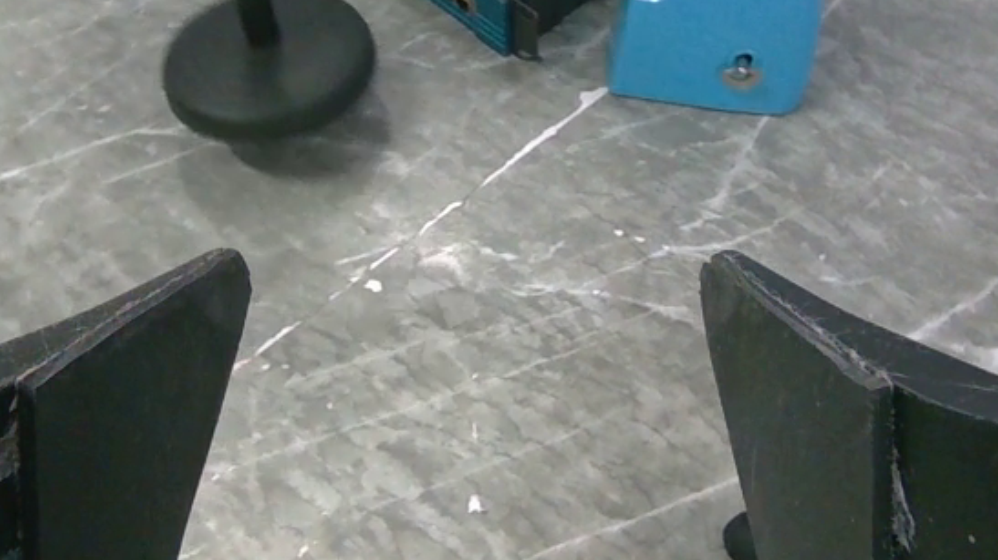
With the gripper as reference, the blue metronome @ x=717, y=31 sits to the right.
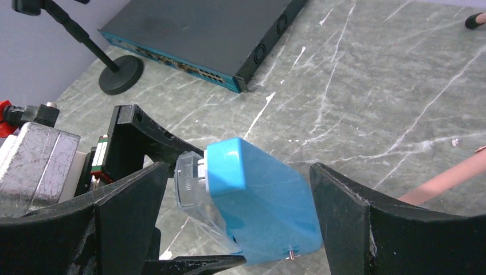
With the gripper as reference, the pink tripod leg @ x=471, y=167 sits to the right.
